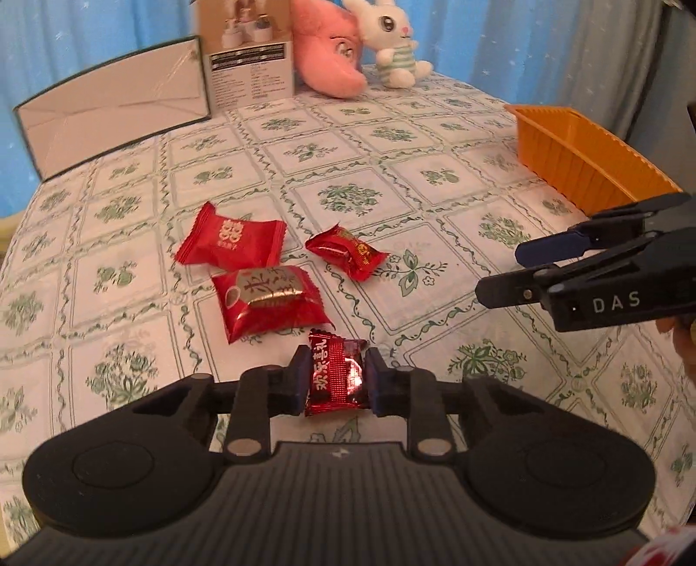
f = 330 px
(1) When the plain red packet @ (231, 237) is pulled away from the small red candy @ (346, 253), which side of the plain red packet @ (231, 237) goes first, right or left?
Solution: left
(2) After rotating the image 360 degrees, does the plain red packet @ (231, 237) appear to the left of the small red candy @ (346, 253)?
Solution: yes
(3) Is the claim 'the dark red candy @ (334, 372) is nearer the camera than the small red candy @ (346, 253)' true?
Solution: yes
